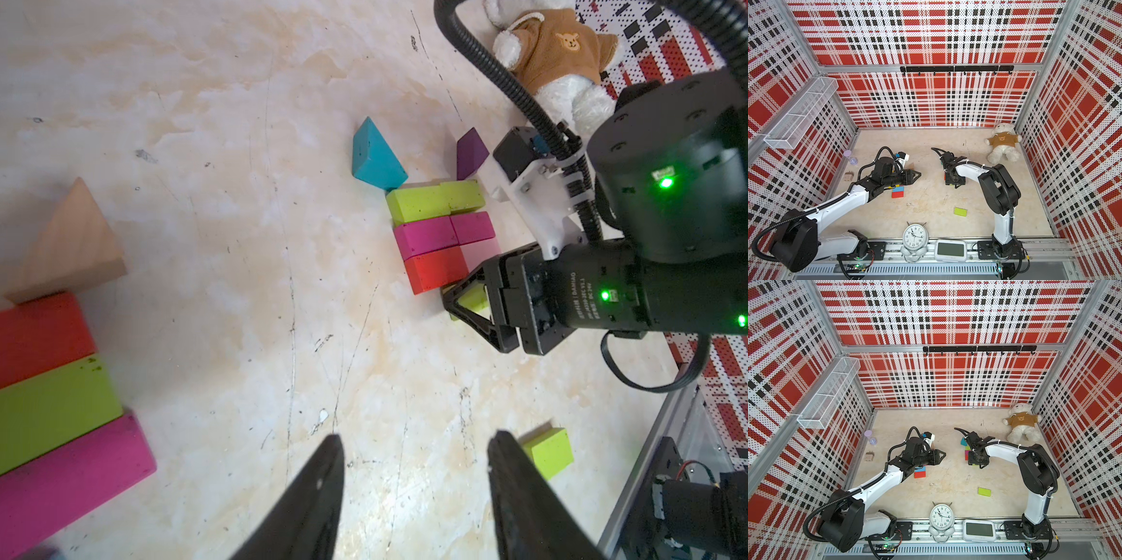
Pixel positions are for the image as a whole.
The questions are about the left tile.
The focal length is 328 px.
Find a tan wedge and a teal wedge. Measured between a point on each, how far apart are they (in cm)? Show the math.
Tan wedge: pixel (68, 245), depth ≈ 14.5 cm
Teal wedge: pixel (374, 156), depth ≈ 26.6 cm
Gap in the image plane ≈ 14.2 cm
Depth gap = 26.6 − 14.5 = 12.1 cm
Distance = √(gap in the image plane² + depth gap²) = √(14.2² + 12.1²) = 18.7 cm
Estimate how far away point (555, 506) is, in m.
0.07
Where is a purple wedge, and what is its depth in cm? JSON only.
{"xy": [470, 153], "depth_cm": 36.2}
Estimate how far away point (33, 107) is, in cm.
17.3
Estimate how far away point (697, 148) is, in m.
0.11
